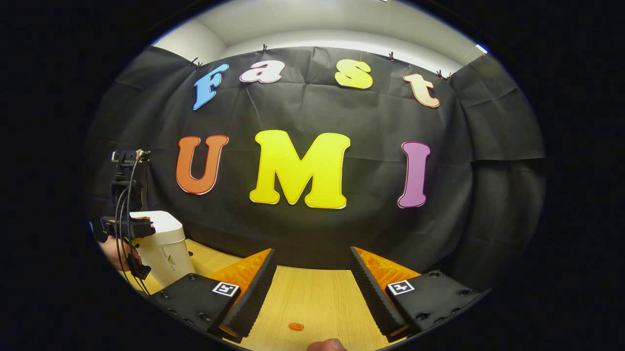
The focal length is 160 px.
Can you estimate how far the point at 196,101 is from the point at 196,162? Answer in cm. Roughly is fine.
40 cm
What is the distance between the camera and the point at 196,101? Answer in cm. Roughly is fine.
55 cm
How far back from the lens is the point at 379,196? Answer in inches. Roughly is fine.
22 in
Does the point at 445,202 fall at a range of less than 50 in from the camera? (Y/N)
Y
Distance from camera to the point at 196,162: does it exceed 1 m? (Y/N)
N
